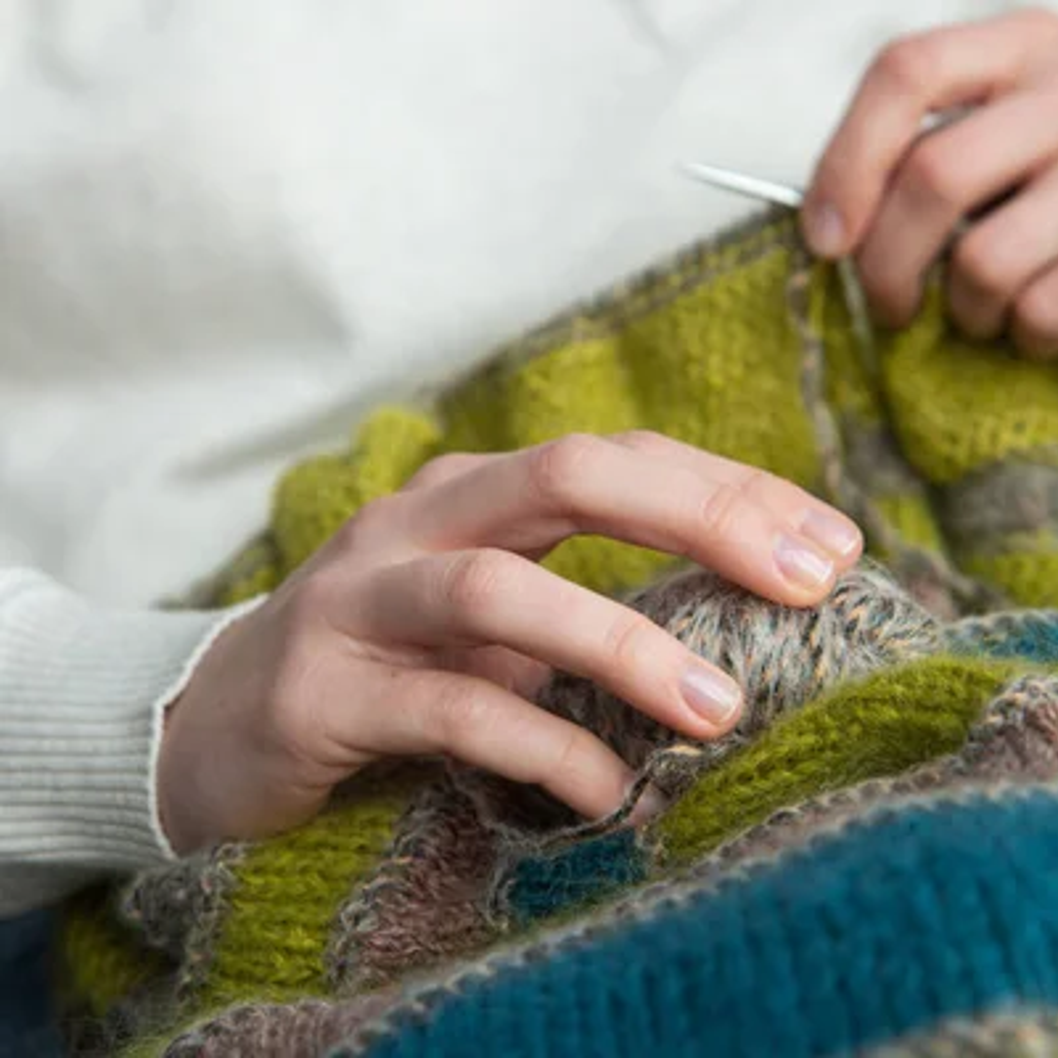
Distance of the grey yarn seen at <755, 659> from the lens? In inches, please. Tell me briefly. I'd estimate 22.0 inches.
